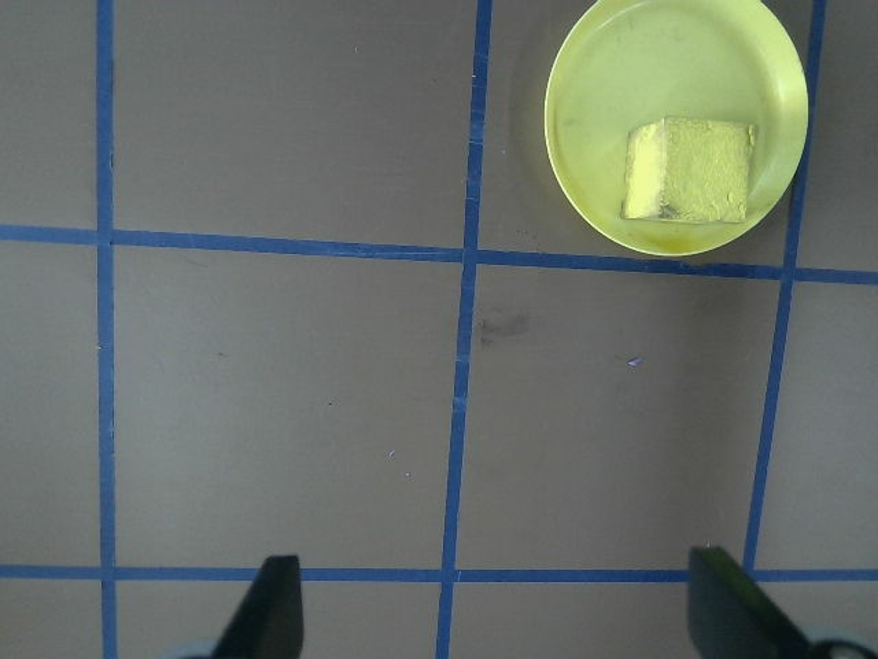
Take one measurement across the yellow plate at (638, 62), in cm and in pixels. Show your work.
Physical span ≈ 18.3 cm
Opposite edges: (545, 127), (805, 127)
Span in pixels = 805 - 545 = 260 px
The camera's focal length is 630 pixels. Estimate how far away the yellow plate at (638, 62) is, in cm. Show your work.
Depth = focal length × physical span / span in pixels = 630 × 18.3 / 260 = 44.3 cm
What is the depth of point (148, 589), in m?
0.459
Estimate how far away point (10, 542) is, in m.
0.444
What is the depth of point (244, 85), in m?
0.414
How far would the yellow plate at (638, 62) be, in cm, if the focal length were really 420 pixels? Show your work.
Depth = focal length × physical span / span in pixels = 420 × 18.3 / 260 = 29.6 cm
